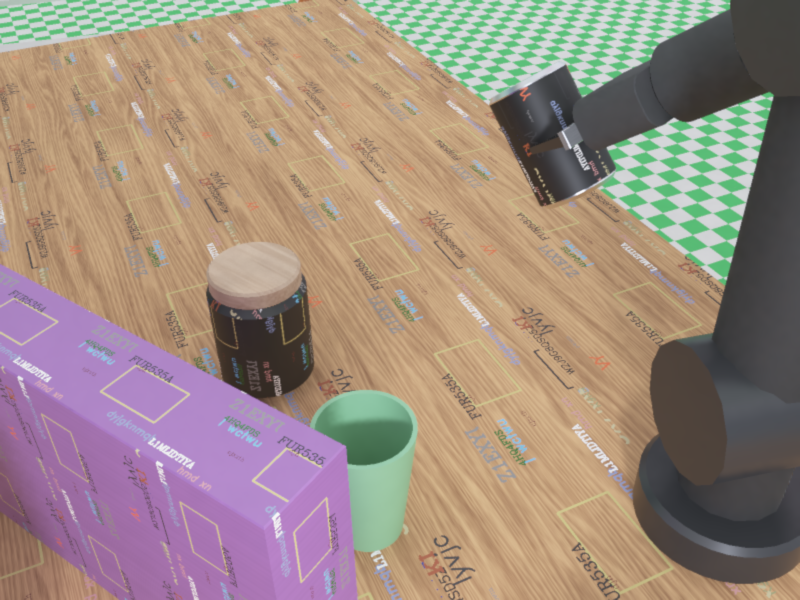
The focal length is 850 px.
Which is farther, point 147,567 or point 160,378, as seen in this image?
point 147,567

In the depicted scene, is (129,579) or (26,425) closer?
(26,425)

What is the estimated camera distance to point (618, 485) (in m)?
0.595

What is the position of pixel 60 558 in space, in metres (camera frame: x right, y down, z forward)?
(-0.221, 0.168, 0.554)

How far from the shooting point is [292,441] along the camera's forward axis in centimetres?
39.0

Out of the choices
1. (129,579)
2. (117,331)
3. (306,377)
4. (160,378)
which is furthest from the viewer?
(306,377)

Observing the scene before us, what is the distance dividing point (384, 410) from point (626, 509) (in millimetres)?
182

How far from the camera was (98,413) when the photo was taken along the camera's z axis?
0.406 meters

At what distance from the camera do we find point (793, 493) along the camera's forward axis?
0.544 metres

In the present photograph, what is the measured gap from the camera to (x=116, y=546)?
477 millimetres

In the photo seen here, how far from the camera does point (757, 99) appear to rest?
263.7 centimetres

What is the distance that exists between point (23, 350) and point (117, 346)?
0.159 ft

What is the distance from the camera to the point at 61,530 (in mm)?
523

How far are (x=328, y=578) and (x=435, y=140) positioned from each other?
67.3 cm

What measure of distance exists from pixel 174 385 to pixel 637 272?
1.654 feet

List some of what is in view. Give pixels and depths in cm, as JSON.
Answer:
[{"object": "cup", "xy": [371, 442], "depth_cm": 56.1}]

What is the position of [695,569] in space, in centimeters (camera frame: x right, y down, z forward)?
(18.5, 16.9, 53.3)

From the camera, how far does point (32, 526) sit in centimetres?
55.6
